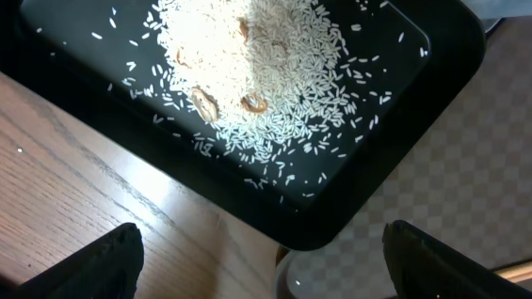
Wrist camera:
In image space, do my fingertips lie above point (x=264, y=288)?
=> yes
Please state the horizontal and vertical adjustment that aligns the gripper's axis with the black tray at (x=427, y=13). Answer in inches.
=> right: 4.3 in; up: 2.1 in
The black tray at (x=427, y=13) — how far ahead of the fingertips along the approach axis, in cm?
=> 14.3 cm
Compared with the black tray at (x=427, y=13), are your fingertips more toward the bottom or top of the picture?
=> bottom
